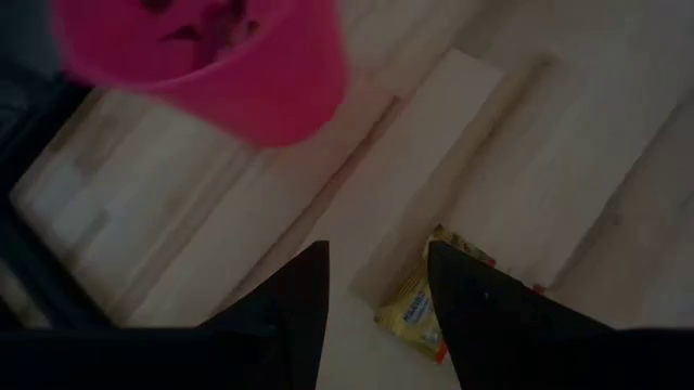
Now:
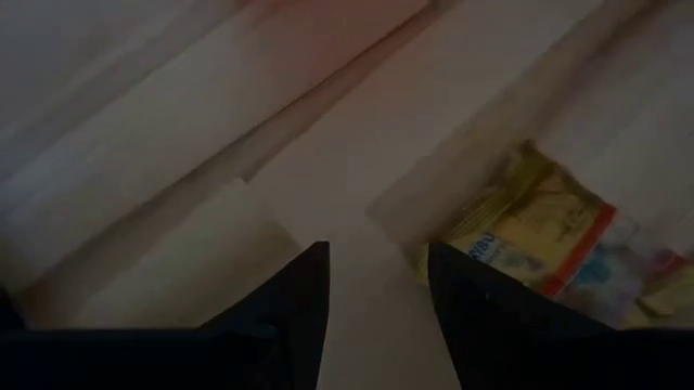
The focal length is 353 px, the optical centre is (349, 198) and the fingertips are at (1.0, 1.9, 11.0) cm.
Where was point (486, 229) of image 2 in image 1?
[420, 288]
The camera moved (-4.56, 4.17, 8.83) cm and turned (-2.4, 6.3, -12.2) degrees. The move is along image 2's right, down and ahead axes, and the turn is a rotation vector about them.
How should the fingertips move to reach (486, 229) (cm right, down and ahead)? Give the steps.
In image 1: (420, 288)
Lens distortion: small
With the camera's turn undone = (420, 288) rotated by (2.4, -6.3, 12.2) degrees = (362, 280)
Parallax in x = 362 - 486 = -124 px
Pixels from centre = 362 - 349 = 13 px
Depth = (focal length * move right - pixels from centre * move ahead) / parallax = (353 * (-4.56) - 13 * 8.83) / (-124) = (-1609.68 - 114.79) / (-124) = -1724.47 / (-124) = 13.9 cm
Right of the camera = (x - centre x) * depth / focal length = (486 - 349) * 13.9 / 353 = 5.4 cm
Down from the camera = (y - centre y) * depth / focal length = (229 - 198) * 13.9 / 353 = 1.2 cm
Offset = (right, down, depth) - fingertips = (5.4, 1.2, 13.9) - (1.0, 1.9, 11.0) = (4.4, -0.7, 2.9) cm
Would the fingertips close on that exact spot? no
